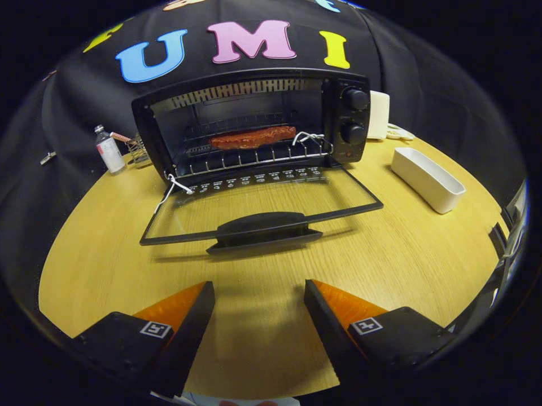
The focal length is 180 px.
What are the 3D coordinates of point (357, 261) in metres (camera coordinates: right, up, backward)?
(0.086, -0.065, -0.159)

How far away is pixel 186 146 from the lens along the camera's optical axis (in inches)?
11.99

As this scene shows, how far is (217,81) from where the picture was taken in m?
0.16

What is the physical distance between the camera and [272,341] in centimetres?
10.6

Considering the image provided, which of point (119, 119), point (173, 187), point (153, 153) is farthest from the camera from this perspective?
point (119, 119)

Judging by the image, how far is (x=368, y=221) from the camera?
0.20 metres

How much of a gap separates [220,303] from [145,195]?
27.6 centimetres

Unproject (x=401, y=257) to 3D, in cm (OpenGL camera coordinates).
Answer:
(14.0, -6.3, -15.2)

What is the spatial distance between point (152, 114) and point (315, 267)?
28.2cm

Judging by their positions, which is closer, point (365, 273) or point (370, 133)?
point (365, 273)

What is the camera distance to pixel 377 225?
0.630ft

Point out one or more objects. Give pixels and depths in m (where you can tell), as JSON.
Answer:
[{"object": "lowered door", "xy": [262, 211]}, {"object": "wooden counter", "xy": [397, 259], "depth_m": 0.151}, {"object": "toaster oven", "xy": [250, 121]}]

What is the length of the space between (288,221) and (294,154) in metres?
0.14

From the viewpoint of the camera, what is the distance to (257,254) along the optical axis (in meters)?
0.18

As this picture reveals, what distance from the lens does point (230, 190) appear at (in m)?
0.27

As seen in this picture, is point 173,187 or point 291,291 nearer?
point 291,291

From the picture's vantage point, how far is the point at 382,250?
0.540 feet

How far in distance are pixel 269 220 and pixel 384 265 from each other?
0.13m
